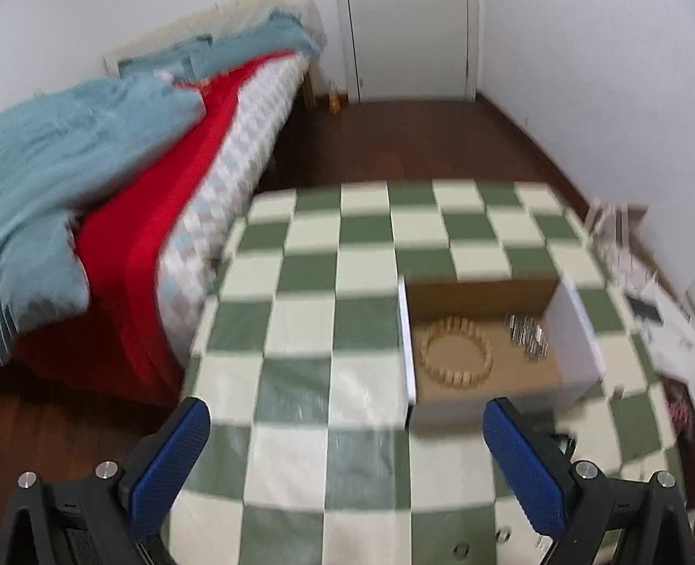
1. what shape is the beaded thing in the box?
a round ring
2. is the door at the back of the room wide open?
no, the door is shut.
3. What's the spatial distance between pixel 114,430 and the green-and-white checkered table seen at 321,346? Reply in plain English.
Close to 0.842 m.
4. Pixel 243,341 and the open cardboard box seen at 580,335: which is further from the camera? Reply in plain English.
Looks like pixel 243,341.
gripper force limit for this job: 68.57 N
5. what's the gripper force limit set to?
68.57 N
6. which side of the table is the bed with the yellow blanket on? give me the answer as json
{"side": "left", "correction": "the blanket is red, not yellow"}
